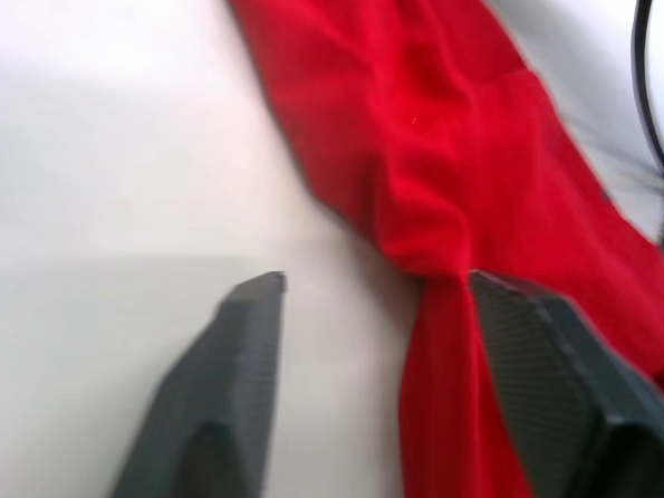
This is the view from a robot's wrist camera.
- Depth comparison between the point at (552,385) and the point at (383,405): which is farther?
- The point at (383,405).
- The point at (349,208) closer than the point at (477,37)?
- Yes.
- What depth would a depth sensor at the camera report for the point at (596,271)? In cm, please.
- 14.4 cm.
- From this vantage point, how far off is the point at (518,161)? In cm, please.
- 15.6 cm.
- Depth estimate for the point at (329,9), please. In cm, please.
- 14.7 cm.
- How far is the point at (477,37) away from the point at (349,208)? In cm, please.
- 12.5 cm.
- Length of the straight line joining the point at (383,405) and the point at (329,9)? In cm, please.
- 12.7 cm.
